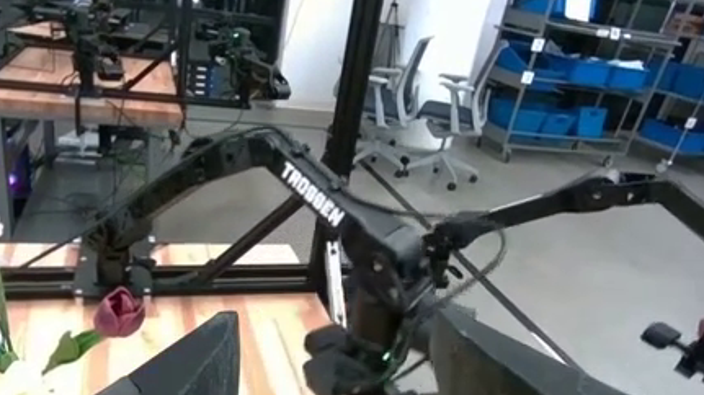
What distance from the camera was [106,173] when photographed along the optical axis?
281.2cm

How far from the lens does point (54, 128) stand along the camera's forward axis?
9.572 feet

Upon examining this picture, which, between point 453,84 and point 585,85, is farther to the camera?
point 585,85

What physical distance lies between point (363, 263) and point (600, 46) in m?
5.670

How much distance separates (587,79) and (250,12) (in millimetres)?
3244

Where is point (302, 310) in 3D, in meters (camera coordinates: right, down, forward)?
(-0.087, 0.200, 0.921)

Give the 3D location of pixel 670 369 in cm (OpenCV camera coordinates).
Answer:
(148.6, 81.2, 258.2)

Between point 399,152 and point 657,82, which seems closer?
point 399,152

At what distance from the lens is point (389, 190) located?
4070 mm

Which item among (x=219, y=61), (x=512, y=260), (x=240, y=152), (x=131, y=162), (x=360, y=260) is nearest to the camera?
(x=360, y=260)

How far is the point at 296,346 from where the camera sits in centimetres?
82.2

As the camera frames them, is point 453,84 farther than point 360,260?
Yes

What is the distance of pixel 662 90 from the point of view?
19.055 ft

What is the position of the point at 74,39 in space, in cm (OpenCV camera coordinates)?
(-105.2, -60.0, 194.6)

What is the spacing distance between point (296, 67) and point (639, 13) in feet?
11.135

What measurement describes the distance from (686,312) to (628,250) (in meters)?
0.783

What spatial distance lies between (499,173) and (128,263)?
14.612 ft

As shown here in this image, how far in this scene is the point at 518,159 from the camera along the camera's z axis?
18.043 ft

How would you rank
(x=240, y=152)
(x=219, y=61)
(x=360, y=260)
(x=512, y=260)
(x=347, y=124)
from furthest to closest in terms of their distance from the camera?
(x=512, y=260) > (x=219, y=61) > (x=347, y=124) > (x=240, y=152) > (x=360, y=260)

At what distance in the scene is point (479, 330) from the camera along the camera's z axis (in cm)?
9.5

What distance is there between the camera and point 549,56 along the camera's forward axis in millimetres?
5242

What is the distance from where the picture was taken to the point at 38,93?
1865 mm

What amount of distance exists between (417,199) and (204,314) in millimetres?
3241
